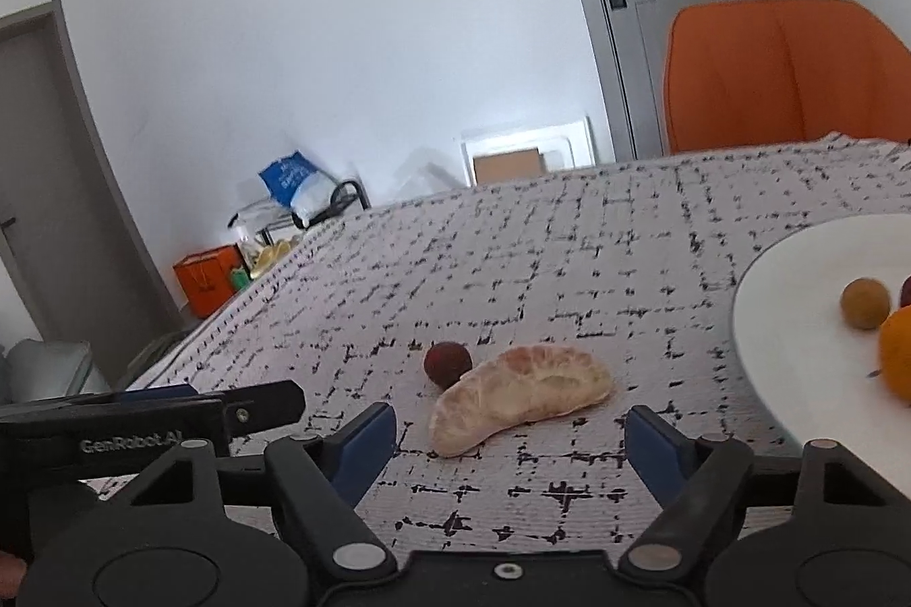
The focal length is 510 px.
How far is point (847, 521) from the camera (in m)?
0.056
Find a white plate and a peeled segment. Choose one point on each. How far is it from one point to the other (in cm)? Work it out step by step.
White plate: pixel (806, 365), depth: about 19.4 cm
Peeled segment: pixel (533, 383), depth: about 23.2 cm
Gap across the image: about 12.1 cm
Depth gap = 23.2 - 19.4 = 3.8 cm
Distance = sqrt(gap across the image^2 + depth gap^2) = sqrt(12.1^2 + 3.8^2) = 12.7 cm
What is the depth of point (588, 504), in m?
0.182
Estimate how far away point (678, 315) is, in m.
0.266
